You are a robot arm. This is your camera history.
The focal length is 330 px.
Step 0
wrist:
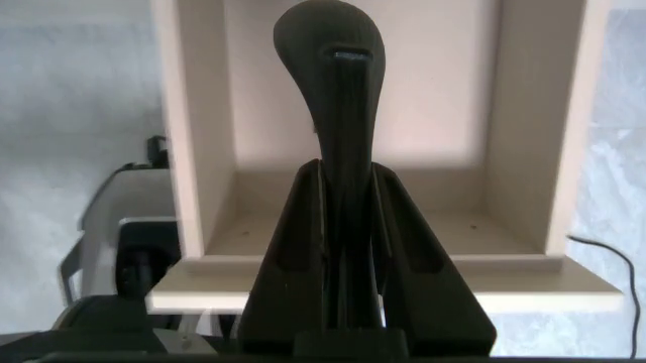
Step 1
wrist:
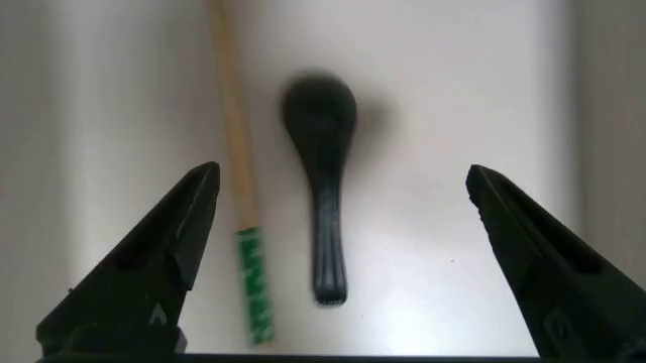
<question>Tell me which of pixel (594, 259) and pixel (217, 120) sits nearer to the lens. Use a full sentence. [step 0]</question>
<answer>Between pixel (594, 259) and pixel (217, 120), the one that comes first in depth is pixel (217, 120).</answer>
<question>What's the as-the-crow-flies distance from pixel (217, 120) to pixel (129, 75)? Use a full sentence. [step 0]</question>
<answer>Pixel (129, 75) lies at a distance from pixel (217, 120) of about 637 millimetres.</answer>
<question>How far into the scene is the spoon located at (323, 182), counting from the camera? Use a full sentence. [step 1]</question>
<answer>Judging by eye, the spoon located at (323, 182) is 219 millimetres from the camera.</answer>
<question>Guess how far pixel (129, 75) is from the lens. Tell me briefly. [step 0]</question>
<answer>Looking through the camera, pixel (129, 75) is about 839 millimetres away.</answer>
